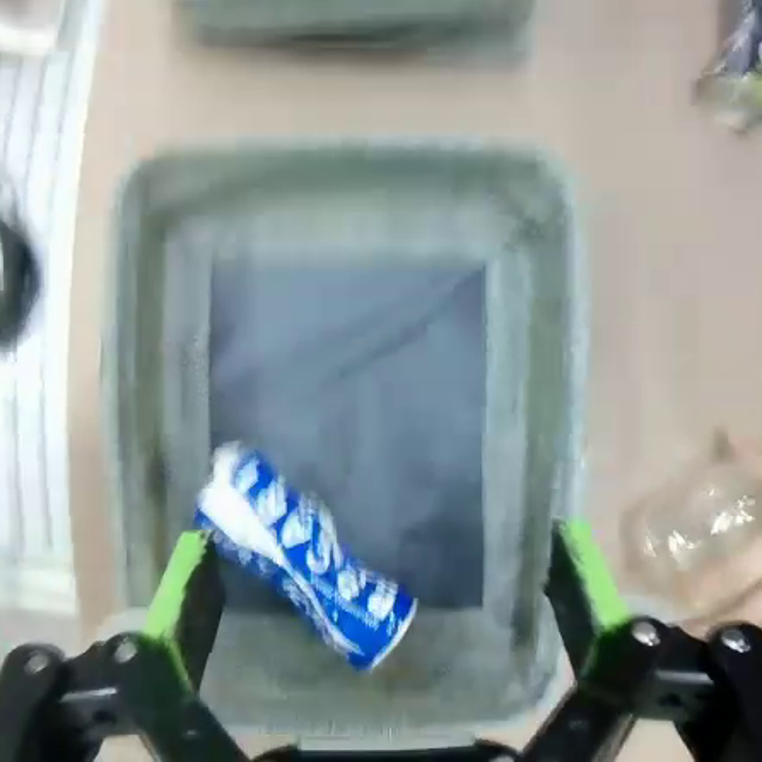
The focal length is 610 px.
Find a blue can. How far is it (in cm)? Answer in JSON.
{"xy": [272, 530], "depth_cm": 30.6}
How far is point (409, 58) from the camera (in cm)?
35.4
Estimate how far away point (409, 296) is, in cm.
35.1
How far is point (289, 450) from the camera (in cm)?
35.2
